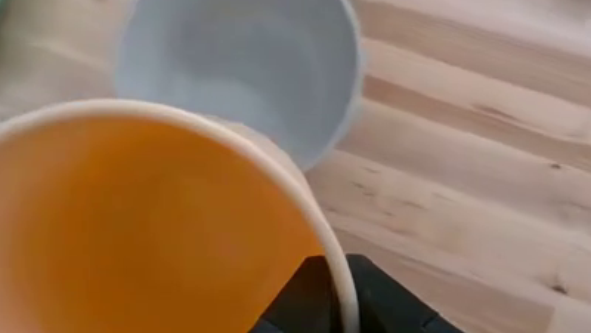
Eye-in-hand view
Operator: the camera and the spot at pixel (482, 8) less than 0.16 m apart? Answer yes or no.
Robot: no
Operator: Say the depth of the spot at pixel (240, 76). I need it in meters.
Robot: 0.385
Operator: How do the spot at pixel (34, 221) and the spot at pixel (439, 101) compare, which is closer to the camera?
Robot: spot at pixel (34, 221)
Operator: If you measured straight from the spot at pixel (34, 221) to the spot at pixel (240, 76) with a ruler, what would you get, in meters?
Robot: 0.285
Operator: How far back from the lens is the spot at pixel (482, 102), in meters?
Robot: 0.363
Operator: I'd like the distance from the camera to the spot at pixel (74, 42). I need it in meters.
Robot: 0.407
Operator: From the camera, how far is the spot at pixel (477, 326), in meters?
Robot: 0.351
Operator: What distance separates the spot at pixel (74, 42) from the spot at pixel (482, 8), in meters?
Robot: 0.330
